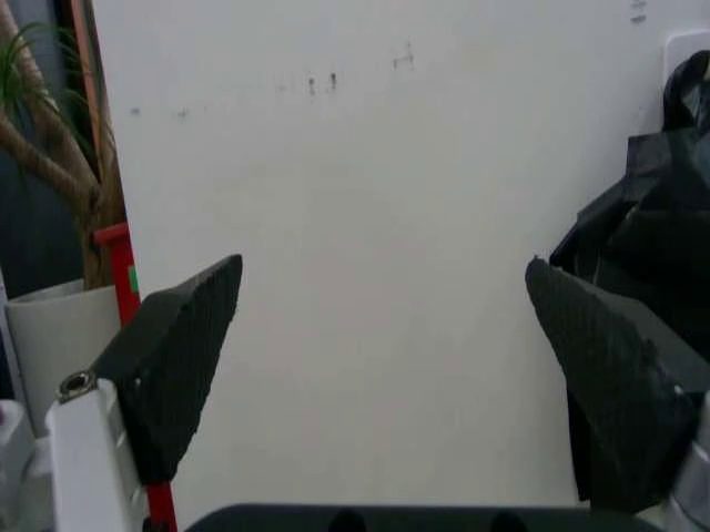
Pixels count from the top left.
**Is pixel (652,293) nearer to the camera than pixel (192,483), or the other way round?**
Pixel (652,293).

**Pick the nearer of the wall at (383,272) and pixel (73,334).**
The wall at (383,272).

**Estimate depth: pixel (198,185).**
About 20.2 in.

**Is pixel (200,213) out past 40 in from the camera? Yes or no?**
No.

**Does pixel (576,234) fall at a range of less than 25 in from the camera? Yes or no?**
Yes.

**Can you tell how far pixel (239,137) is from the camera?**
About 19.7 in.

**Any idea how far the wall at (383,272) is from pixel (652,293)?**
About 12.5 in.

